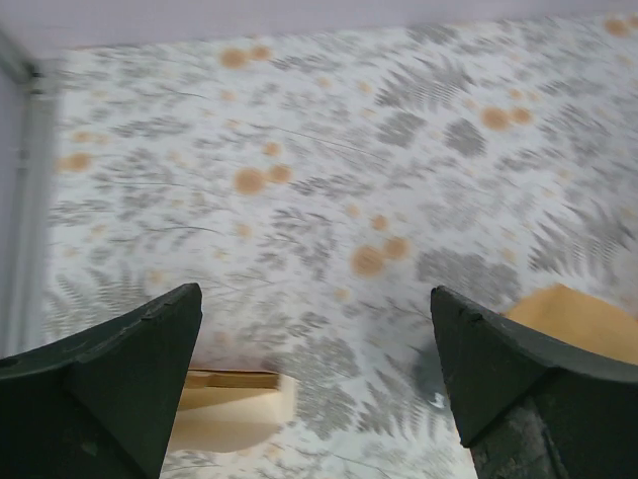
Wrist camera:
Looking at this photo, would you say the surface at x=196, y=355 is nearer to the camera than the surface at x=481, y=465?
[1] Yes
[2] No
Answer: 2
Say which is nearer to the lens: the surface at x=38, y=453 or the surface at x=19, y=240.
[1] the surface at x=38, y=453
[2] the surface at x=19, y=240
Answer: 1
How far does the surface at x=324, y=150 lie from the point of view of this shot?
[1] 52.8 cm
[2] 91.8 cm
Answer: 1
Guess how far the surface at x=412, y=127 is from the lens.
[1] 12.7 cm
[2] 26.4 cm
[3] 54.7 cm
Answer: 3
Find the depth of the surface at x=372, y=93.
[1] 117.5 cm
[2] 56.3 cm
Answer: 2
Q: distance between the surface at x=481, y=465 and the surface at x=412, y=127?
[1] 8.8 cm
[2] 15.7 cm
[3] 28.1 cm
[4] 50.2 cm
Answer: 4
